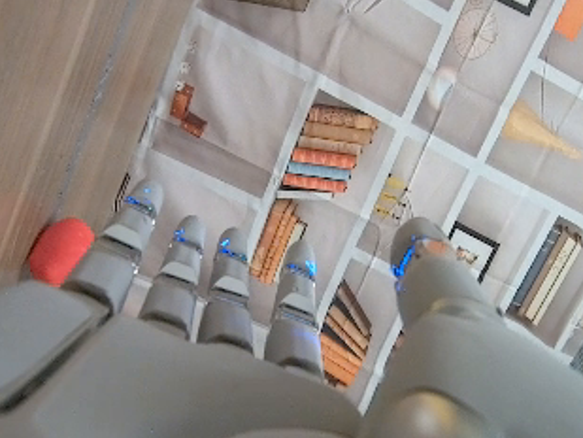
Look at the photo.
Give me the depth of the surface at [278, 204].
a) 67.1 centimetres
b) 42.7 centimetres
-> a
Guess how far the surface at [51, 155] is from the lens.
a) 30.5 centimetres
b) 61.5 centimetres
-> a
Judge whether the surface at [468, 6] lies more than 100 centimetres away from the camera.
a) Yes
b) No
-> b
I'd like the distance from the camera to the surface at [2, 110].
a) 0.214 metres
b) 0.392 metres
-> a
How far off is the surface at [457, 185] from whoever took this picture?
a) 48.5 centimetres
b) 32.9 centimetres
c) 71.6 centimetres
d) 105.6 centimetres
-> c
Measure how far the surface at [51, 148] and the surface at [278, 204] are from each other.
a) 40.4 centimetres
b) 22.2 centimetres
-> a
